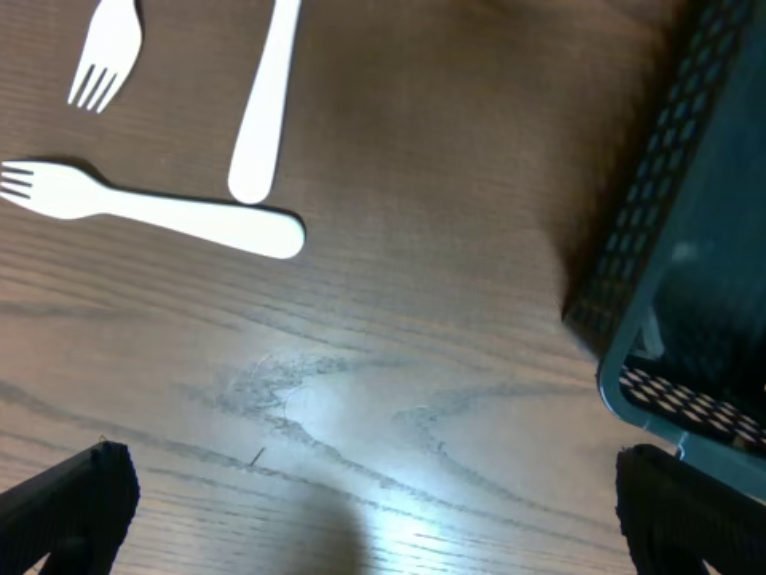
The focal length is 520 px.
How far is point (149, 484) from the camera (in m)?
0.289
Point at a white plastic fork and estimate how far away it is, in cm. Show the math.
Position in the image: (112, 48)
Opposite edges: (84, 47), (135, 62)
Size in the image = √((135 − 84)² + (62 − 47)²) = 53 px
Physical size ≈ 2.6 cm
Depth = focal length × physical size / size in the image = 520 × 2.6 / 53 = 25.5 cm
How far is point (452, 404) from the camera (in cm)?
28.2
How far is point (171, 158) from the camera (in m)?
0.265
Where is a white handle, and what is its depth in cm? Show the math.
Position in the image: (257, 230)
Opposite edges: (99, 199), (303, 240)
Size in the image = √((303 − 99)² + (240 − 199)²) = 208 px
Physical size ≈ 10.7 cm
Depth = focal length × physical size / size in the image = 520 × 10.7 / 208 = 26.8 cm
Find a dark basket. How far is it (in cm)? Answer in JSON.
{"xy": [722, 317], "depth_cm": 27.2}
